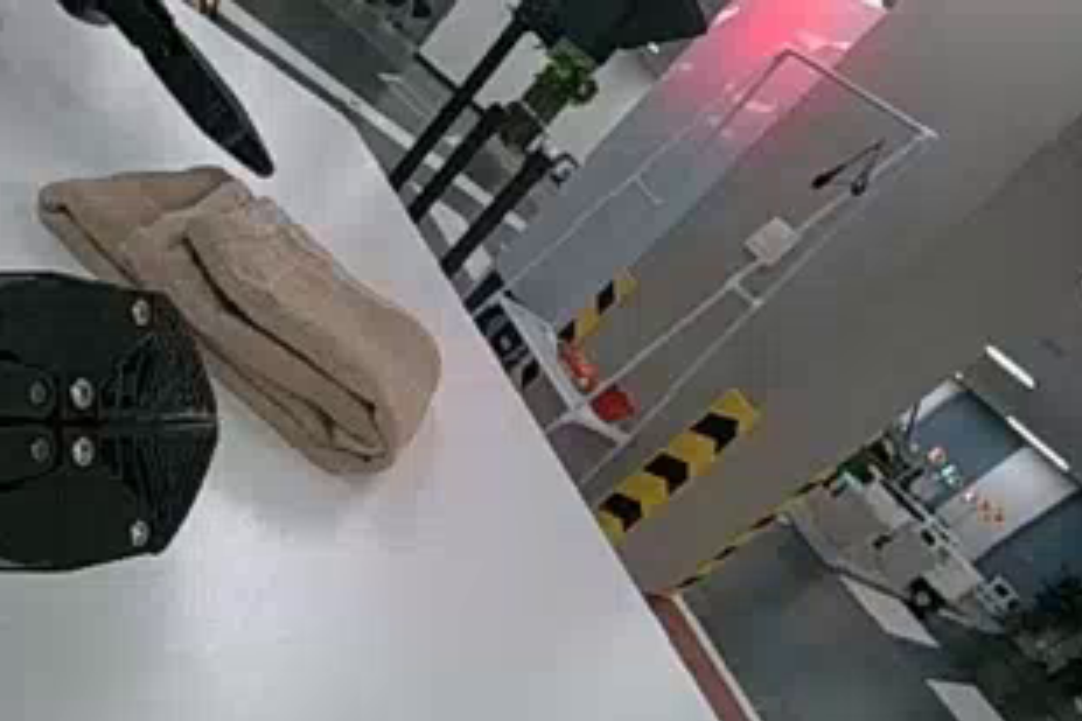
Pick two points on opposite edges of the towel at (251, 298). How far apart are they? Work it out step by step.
Actual size ~ 20.8 cm
Opposite edges: (107, 179), (415, 433)
Apparent size = sqrt((415 - 107)**2 + (433 - 179)**2) = 399 px
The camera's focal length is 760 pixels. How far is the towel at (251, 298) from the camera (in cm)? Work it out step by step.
Depth = focal length * actual size / apparent size = 760 * 20.8 / 399 = 39.6 cm
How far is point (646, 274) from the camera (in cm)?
252.7
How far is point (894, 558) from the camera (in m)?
7.475
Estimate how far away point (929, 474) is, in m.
10.735
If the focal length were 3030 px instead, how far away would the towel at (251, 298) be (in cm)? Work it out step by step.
Depth = focal length * actual size / apparent size = 3030 * 20.8 / 399 = 158.0 cm
